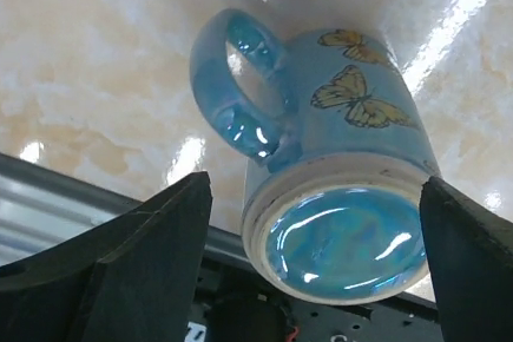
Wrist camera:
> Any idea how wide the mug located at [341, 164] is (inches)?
Best guess: 3 in.
